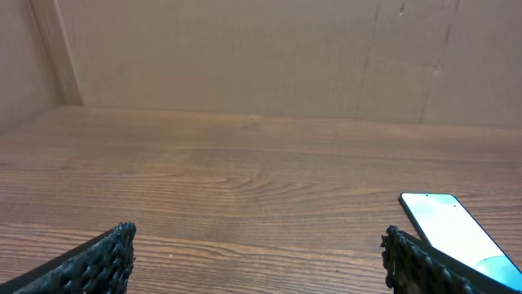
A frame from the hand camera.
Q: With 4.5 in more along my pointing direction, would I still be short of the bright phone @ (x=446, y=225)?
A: yes
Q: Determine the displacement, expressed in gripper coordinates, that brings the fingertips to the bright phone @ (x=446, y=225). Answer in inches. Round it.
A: 9 in to the right; 6 in down; 7 in forward
